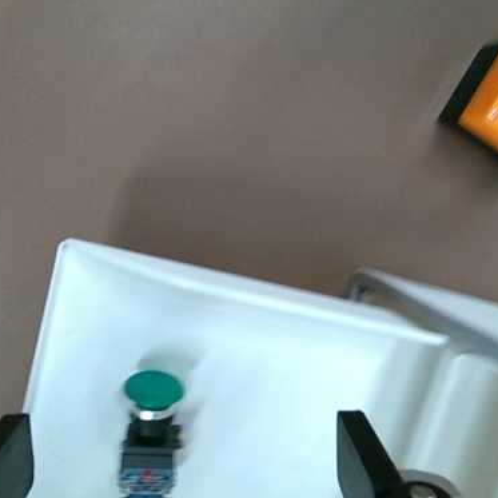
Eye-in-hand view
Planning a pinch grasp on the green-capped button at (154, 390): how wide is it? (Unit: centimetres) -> approx. 3.7 centimetres
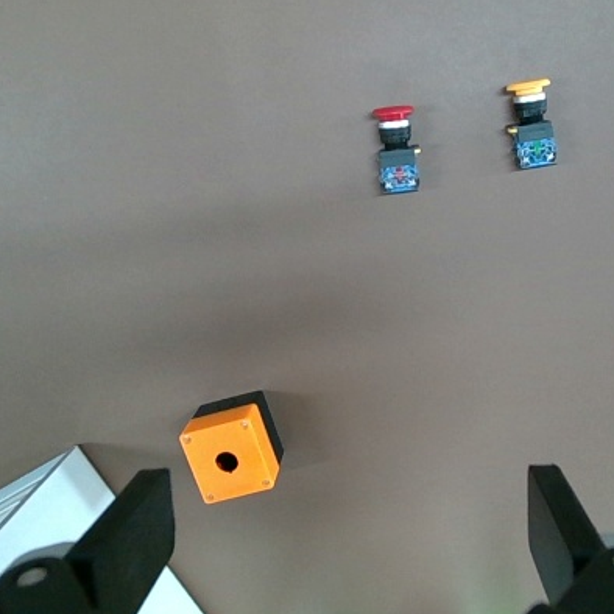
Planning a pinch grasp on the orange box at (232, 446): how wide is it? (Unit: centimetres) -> approx. 9.1 centimetres
